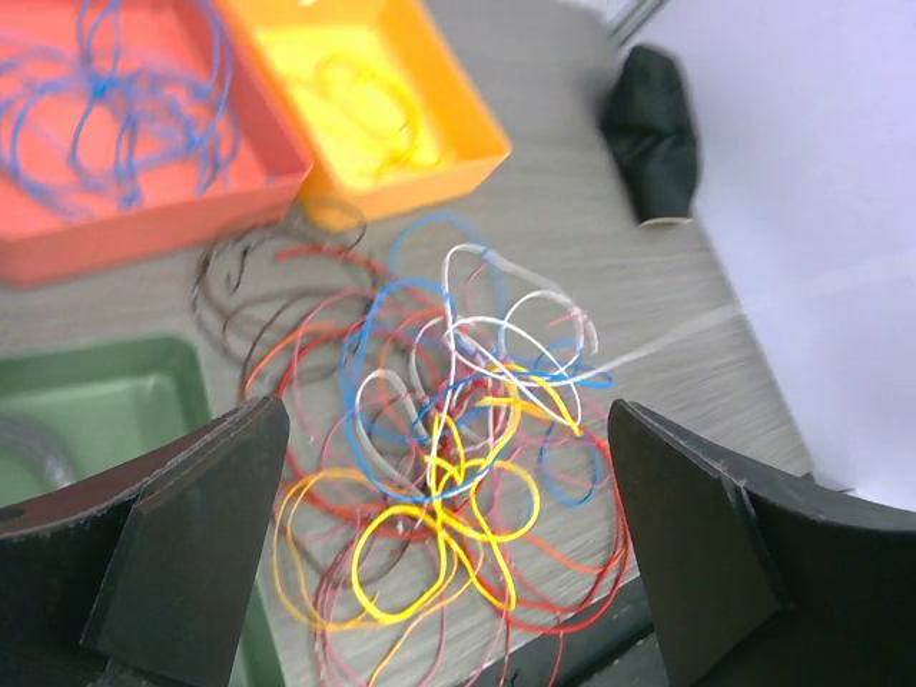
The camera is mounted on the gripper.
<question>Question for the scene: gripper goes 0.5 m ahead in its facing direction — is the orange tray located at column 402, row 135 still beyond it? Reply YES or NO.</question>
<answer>NO.</answer>
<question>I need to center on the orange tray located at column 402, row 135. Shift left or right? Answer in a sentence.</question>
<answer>That's left.</answer>
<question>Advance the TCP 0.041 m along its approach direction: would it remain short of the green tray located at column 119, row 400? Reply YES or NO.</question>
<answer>YES.</answer>
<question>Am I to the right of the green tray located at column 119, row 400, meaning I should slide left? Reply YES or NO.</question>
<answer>YES.</answer>
